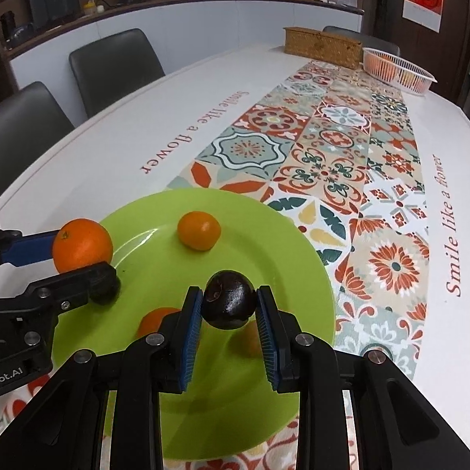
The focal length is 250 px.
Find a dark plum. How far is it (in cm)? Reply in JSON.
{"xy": [229, 299], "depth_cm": 10.7}
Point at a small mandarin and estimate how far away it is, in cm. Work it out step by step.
Pixel: (198, 230)
Endpoints: (178, 221), (217, 240)
Size in pixels = sqrt((217 - 178)^2 + (240 - 221)^2) = 43 px
Real size ≈ 3.5 cm
Distance = focal length * real size / size in pixels = 250 * 3.5 / 43 = 20.3 cm
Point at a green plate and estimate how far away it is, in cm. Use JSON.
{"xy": [162, 283], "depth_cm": 18.8}
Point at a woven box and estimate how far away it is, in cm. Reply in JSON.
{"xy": [323, 46], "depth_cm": 58.2}
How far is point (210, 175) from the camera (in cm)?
27.2
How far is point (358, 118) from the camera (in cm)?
36.0
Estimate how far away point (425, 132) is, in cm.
35.2
